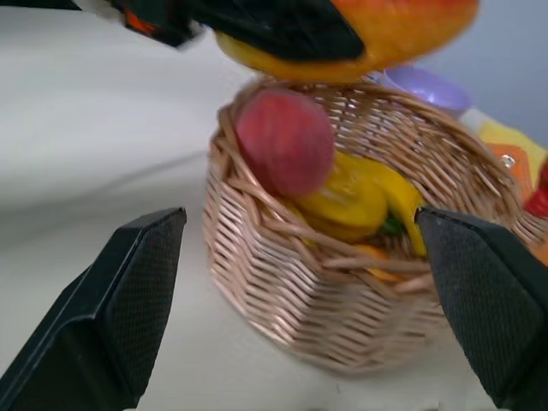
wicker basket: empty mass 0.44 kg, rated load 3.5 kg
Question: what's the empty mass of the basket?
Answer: The basket's empty mass is 0.44 kg.

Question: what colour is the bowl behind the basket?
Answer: purple

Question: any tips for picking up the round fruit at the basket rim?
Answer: grip gently, avoid bruising

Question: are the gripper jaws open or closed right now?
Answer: The gripper is open.

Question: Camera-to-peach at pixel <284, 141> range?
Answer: approximately 0.189 meters

